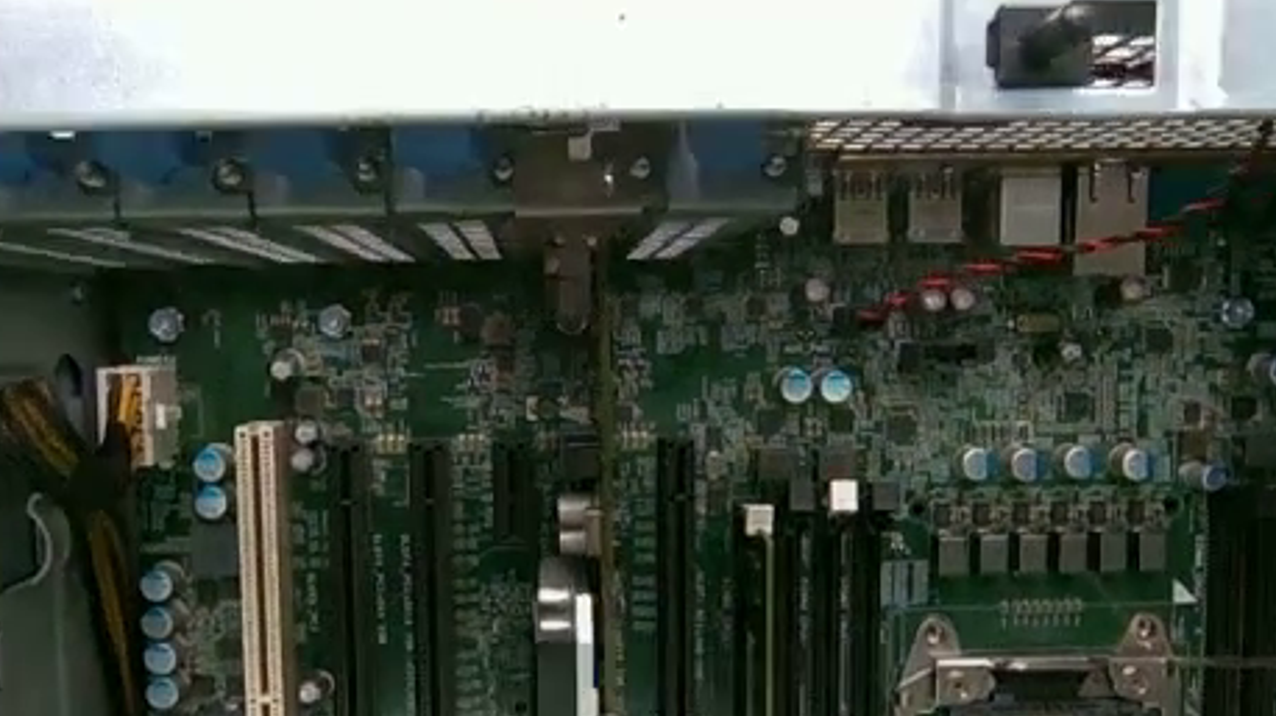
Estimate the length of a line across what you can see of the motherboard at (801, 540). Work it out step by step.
Physical size ≈ 27.5 cm
Opposite edges: (140, 529), (1210, 547)
Apparent size = √((1210 - 140)² + (547 - 529)²) = 1070 px
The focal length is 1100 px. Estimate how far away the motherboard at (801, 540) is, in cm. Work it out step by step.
Depth = focal length · physical size / apparent size = 1100 · 27.5 / 1070 = 28.3 cm
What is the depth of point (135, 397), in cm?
24.7
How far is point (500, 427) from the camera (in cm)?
27.6
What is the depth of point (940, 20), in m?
0.124
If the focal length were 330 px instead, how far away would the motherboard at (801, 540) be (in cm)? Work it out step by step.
Depth = focal length · physical size / apparent size = 330 · 27.5 / 1070 = 8.5 cm
